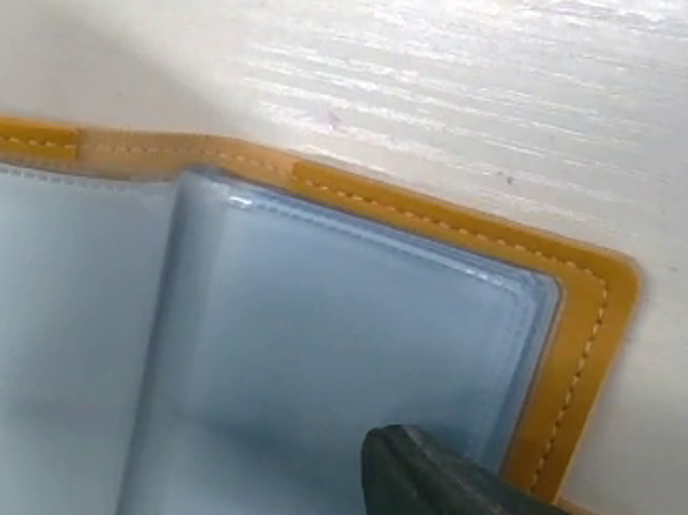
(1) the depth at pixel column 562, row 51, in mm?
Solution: About 145 mm
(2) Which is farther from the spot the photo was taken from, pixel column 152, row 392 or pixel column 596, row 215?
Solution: Pixel column 152, row 392
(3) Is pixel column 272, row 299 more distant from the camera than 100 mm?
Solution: Yes
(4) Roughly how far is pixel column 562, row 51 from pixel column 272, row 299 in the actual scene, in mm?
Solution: About 60 mm
